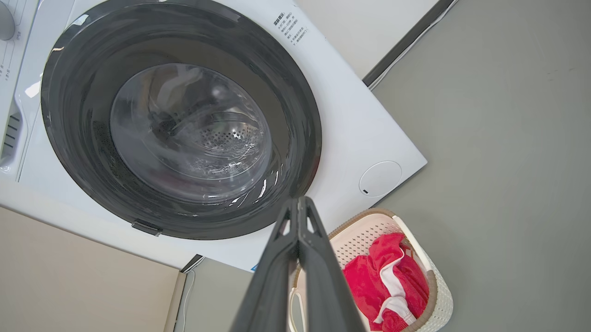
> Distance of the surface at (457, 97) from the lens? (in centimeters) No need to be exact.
roughly 60 cm
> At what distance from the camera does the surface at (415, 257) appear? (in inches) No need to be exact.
roughly 16 in
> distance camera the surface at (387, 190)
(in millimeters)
roughly 599 mm
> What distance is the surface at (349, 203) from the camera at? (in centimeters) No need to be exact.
roughly 61 cm
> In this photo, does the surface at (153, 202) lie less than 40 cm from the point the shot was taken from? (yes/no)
no
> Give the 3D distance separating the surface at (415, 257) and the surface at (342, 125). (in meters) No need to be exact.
roughly 0.29 m
